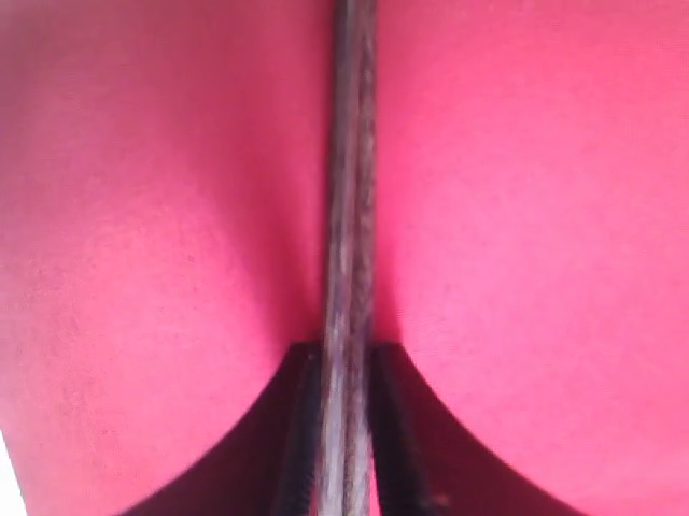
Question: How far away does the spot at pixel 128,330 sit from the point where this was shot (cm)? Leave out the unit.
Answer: 11.9

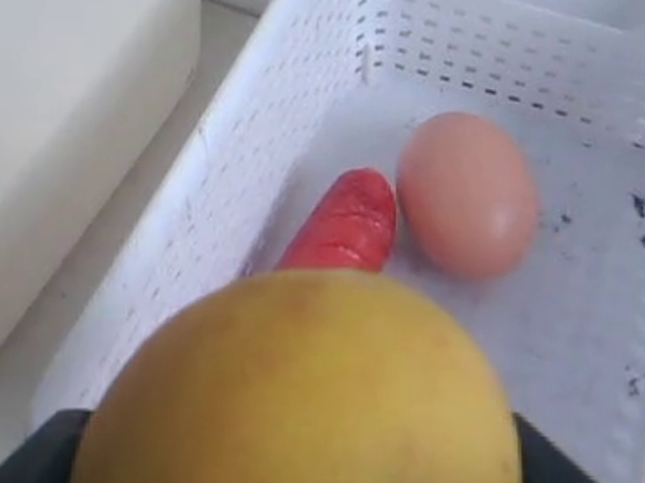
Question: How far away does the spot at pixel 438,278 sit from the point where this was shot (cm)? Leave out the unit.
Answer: 29.0

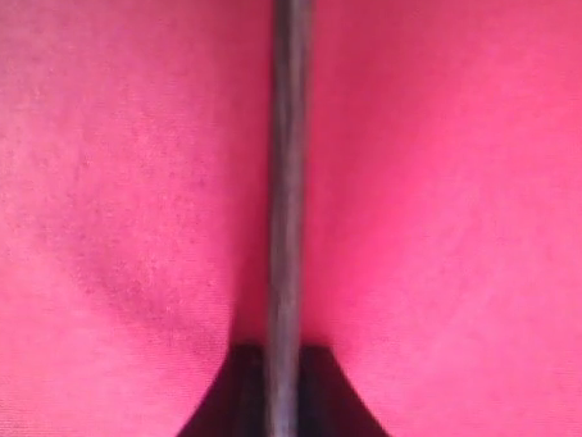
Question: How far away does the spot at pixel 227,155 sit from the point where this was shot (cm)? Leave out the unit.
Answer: 10.2

